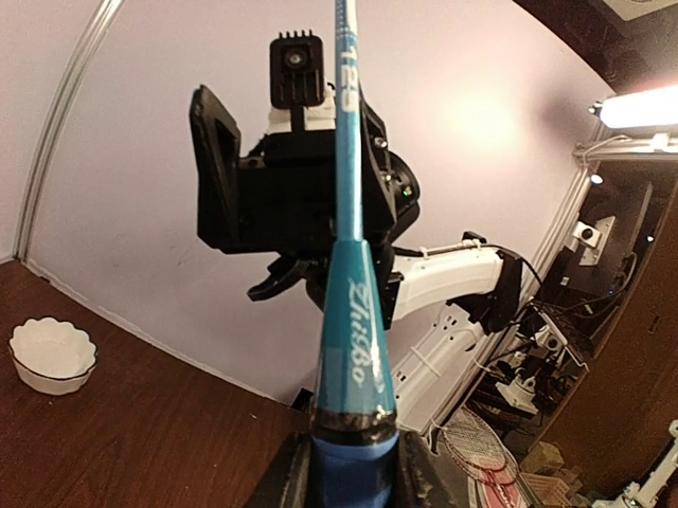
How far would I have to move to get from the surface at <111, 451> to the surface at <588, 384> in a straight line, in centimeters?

Approx. 310.1 cm

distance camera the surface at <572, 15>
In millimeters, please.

Approx. 1509 mm

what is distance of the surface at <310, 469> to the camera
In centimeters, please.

Approx. 7.3 cm

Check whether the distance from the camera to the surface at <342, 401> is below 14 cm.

Yes

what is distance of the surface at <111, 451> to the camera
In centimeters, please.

Approx. 33.9 cm

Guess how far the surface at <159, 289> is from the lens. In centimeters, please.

Approx. 63.3 cm

